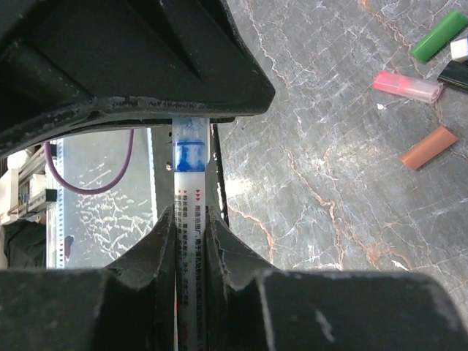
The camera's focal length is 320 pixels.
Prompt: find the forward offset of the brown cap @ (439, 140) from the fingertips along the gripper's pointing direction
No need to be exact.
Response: about 6 centimetres

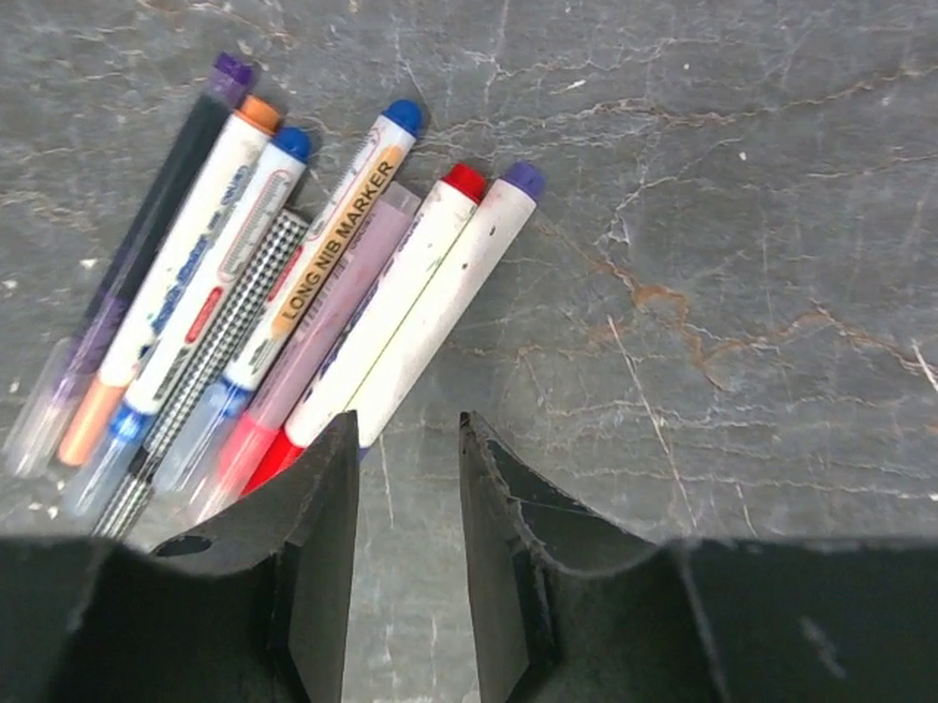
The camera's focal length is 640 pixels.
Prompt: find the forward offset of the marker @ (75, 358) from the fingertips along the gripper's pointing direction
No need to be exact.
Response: about 4 centimetres

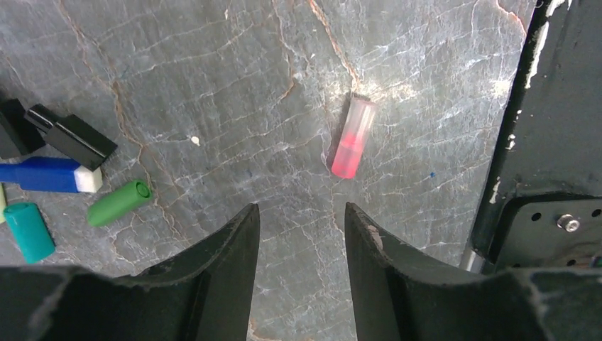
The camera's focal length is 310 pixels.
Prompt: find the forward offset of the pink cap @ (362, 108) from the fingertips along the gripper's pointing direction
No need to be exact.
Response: about 4 centimetres

